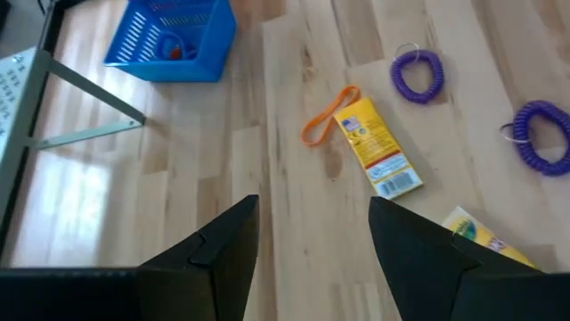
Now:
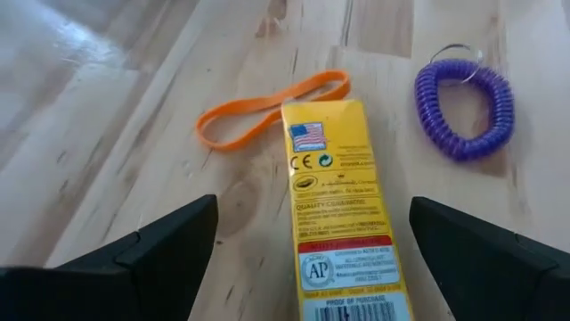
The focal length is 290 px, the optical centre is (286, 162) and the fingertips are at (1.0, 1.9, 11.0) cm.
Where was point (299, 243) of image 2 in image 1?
[365, 166]
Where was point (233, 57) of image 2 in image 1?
[298, 98]
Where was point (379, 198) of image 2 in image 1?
[390, 136]
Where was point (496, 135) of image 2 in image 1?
[436, 85]
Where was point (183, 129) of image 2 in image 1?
[294, 143]
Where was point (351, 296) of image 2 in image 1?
[391, 176]
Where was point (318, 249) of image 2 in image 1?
[372, 165]
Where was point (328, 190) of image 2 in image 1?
[367, 142]
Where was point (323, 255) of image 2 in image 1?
[375, 166]
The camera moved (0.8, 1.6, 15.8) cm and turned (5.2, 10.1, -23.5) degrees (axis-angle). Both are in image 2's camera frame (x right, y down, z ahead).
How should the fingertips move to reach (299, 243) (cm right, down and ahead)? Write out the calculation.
Match in image 1: (365, 166)
Lens distortion: small
Corrected for the turn = (365, 166) rotated by (-5.2, -10.1, 23.5) degrees = (301, 212)
Shift in y = 212 - 243 = -31 px
Pixels from centre = 212 - 162 = 50 px
Depth = (focal length · move down - pixels from centre · move ahead) / shift = (290 · 1.6 - 50 · 15.8) / (-31) = (464 - 790) / (-31) = -326 / (-31) = 10.5 cm
Right of the camera = (x - centre x) · depth / focal length = (299 - 286) · 10.5 / 290 = 0.5 cm
Down from the camera = (y - centre y) · depth / focal length = (243 - 162) · 10.5 / 290 = 2.9 cm
From the fingertips = (right, down, depth) - fingertips = (0.5, 2.9, 10.5) - (1.0, 1.9, 11.0) = (-0.5, 1.0, -0.5) cm
Between the fingers? yes
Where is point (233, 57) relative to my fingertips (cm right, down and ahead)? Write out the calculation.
Match in image 1: (298, 98)
Lens distortion: small
Corrected for the turn = (298, 98) rotated by (-5.2, -10.1, 23.5) degrees = (267, 124)
Shift in y = 124 - 57 = 67 px
Pixels from centre = 124 - 162 = -38 px
Depth = (focal length · move down - pixels from centre · move ahead) / shift = (290 · 1.6 - (-38) · 15.8) / 67 = (464 - (-600.4)) / 67 = 1064.4 / 67 = 15.9 cm
Right of the camera = (x - centre x) · depth / focal length = (233 - 286) · 15.9 / 290 = -2.9 cm
Down from the camera = (y - centre y) · depth / focal length = (57 - 162) · 15.9 / 290 = -5.8 cm
From the fingertips = (right, down, depth) - fingertips = (-2.9, -5.8, 15.9) - (1.0, 1.9, 11.0) = (-3.9, -7.7, 4.9) cm
Between the fingers? no
